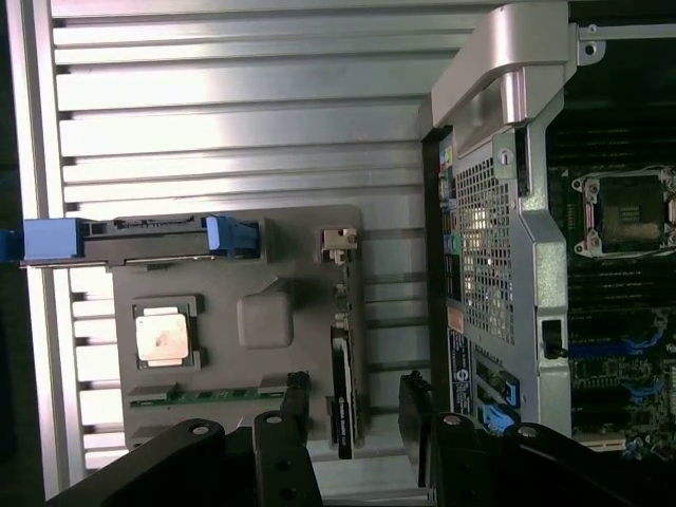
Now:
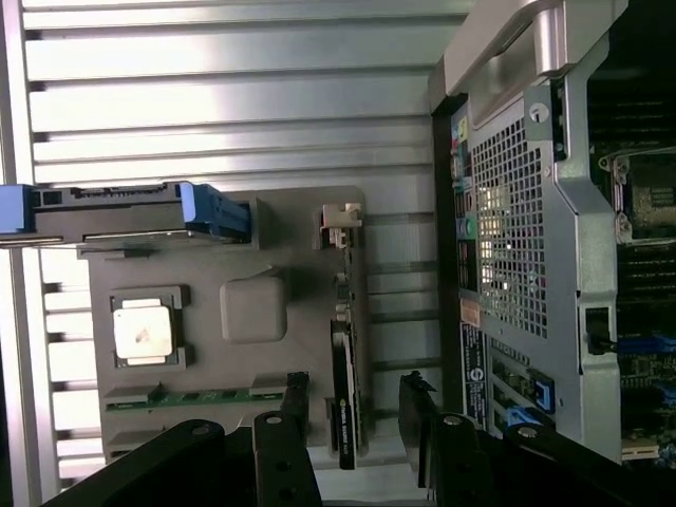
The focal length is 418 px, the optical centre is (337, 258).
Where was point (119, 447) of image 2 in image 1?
[141, 440]
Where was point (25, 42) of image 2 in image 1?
[56, 76]
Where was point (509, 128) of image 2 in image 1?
[485, 162]
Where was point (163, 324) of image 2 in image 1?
[180, 330]
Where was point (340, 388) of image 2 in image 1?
[339, 387]
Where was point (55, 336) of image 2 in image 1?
[81, 340]
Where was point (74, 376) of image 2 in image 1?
[99, 376]
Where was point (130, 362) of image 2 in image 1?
[150, 364]
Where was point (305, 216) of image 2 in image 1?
[308, 231]
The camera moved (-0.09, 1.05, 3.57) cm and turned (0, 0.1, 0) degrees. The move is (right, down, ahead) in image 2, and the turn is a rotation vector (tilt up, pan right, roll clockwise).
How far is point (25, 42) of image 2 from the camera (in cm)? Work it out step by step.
Match in image 1: (56, 76)
Lens distortion: small
Corrected for the turn = (56, 76) rotated by (0, -0.1, 0) degrees = (55, 76)
Parallax in y = 76 - 42 = 34 px
Pixels from centre = 76 - 258 = -182 px
Depth = (focal length * move down - pixels from centre * move ahead) / parallax = (418 * 1.05 - (-182) * 3.57) / 34 = (438.9 - (-649.74)) / 34 = 1088.64 / 34 = 32.0 cm
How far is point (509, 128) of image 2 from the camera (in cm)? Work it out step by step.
Match in image 1: (485, 162)
Lens distortion: small
Corrected for the turn = (485, 162) rotated by (0, -0.1, 0) degrees = (484, 162)
Parallax in y = 162 - 128 = 34 px
Pixels from centre = 162 - 258 = -96 px
Depth = (focal length * move down - pixels from centre * move ahead) / parallax = (418 * 1.05 - (-96) * 3.57) / 34 = (438.9 - (-342.72)) / 34 = 781.62 / 34 = 23.0 cm
